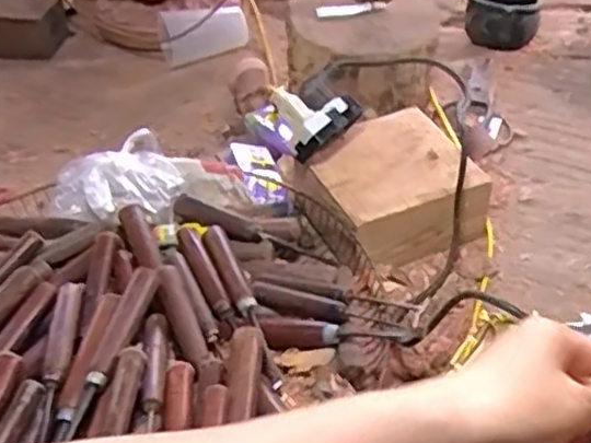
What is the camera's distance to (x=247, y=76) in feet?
3.209

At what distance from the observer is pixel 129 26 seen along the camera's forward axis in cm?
118.5

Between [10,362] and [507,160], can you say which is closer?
[10,362]

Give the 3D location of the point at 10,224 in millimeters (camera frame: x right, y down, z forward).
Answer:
(-293, 3, 784)

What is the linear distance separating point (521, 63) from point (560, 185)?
26.9 centimetres

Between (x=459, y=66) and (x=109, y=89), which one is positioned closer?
(x=459, y=66)

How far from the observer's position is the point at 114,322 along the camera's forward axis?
0.614 m

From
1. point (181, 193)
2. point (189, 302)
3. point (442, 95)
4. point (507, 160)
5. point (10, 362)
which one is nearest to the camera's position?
point (10, 362)

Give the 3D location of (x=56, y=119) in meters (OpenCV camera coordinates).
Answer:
(-0.338, -0.144, 1.078)

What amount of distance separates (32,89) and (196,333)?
0.650 m

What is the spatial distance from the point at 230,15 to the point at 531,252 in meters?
0.566

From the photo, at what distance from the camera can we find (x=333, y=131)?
2.460ft

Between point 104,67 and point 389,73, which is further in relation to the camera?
point 104,67

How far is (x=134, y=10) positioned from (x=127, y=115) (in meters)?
0.187

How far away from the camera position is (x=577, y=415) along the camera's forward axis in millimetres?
319

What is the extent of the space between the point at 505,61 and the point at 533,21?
0.263 ft

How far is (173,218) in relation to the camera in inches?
30.02

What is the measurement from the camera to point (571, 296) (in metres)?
0.697

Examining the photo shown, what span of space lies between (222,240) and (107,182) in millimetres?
160

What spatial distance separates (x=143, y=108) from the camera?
1.073m

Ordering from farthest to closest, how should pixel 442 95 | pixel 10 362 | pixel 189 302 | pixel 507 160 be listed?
pixel 442 95 > pixel 507 160 > pixel 189 302 > pixel 10 362

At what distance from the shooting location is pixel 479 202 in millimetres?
740

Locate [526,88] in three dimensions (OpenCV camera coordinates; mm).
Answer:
(303, -175, 977)
